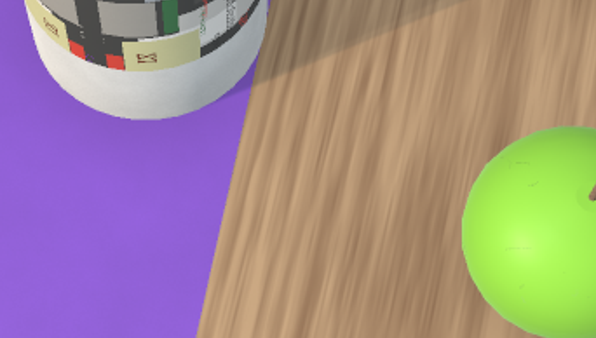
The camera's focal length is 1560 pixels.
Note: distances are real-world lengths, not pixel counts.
The distance of pixel (520, 286) from pixel (129, 4) is about 15 centimeters.
The distance between the lens and pixel (574, 138) is 50 centimeters.
The image puts pixel (548, 54) at a depth of 58 centimeters.
Measured from the camera, pixel (243, 2) is 52 centimeters away.
The camera depth at pixel (129, 4) is 48 centimeters.
Along the camera's viewing axis, pixel (520, 286) is 50 centimeters out.
